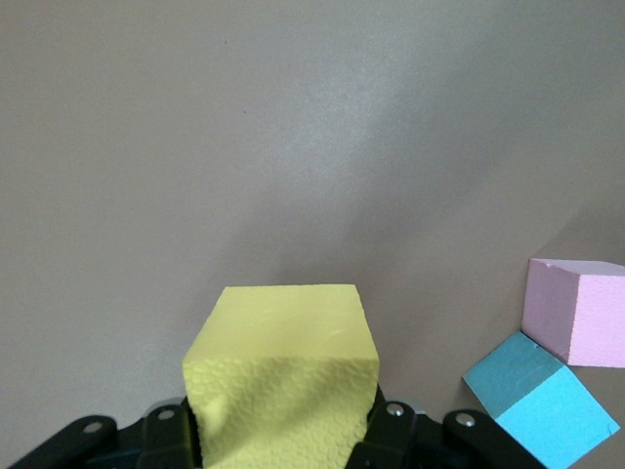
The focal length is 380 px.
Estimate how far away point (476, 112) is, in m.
0.280
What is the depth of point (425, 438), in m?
0.107
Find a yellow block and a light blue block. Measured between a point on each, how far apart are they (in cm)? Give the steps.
Yellow block: at (280, 365), depth ≈ 11.2 cm
Light blue block: at (525, 388), depth ≈ 25.2 cm
Gap across the image ≈ 16.5 cm
Depth gap = 25.2 - 11.2 = 14.0 cm
Total distance = √(gap across the image² + depth gap²) = √(16.5² + 14.0²) = 21.6 cm
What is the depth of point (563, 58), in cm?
27.4
